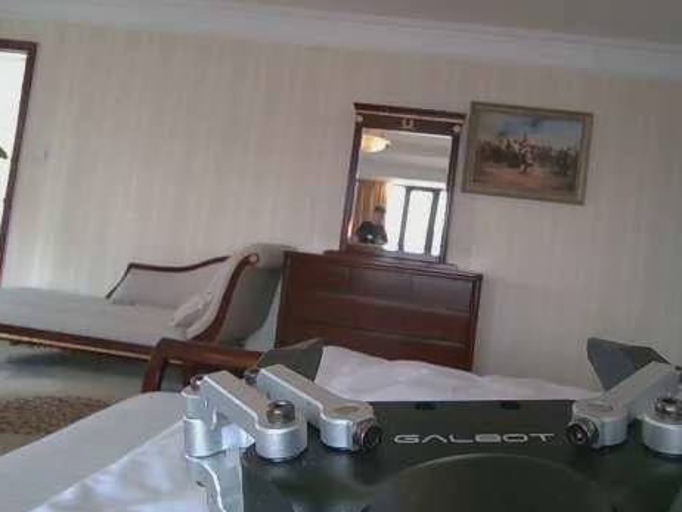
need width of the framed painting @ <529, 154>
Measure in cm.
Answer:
77.2cm
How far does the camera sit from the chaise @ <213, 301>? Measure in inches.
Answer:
122.6in
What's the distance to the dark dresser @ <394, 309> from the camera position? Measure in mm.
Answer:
3284mm
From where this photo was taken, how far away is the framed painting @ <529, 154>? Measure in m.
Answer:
3.736m
